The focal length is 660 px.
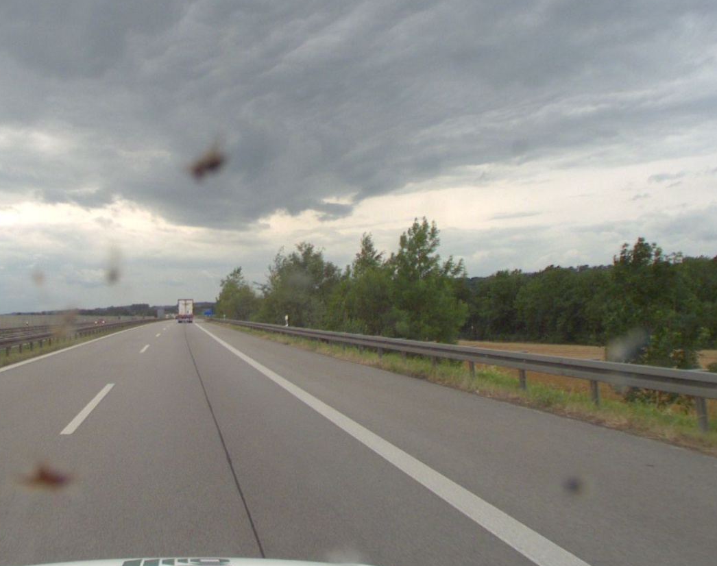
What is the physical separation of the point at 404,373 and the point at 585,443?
26.7 feet

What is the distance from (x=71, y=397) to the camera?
1100cm

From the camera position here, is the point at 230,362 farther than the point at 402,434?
Yes

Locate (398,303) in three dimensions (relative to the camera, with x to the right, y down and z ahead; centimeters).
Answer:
(167, 106, 3616)

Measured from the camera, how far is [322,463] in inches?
262

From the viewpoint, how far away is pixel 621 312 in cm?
2206

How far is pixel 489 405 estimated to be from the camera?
36.3 feet

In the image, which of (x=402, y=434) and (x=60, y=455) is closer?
(x=60, y=455)

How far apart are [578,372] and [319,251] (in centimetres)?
3738

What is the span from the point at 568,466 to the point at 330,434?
254 centimetres

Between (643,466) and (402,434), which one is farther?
(402,434)

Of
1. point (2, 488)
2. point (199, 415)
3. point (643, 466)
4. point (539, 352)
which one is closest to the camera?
point (2, 488)

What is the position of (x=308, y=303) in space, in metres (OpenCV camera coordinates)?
(-3.63, 1.37, 45.91)

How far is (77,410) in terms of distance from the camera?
9.49 m

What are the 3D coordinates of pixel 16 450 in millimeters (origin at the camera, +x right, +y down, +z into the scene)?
(-3706, 1819, 6553)

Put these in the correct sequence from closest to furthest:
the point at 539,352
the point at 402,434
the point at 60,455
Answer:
the point at 60,455
the point at 402,434
the point at 539,352

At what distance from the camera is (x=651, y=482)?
6564mm

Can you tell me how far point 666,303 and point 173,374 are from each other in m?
14.3

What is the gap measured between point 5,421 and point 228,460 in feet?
13.1

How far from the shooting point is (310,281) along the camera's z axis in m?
46.0

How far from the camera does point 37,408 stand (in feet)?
31.5

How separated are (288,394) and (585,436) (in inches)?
200

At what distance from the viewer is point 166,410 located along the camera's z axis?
31.9 ft
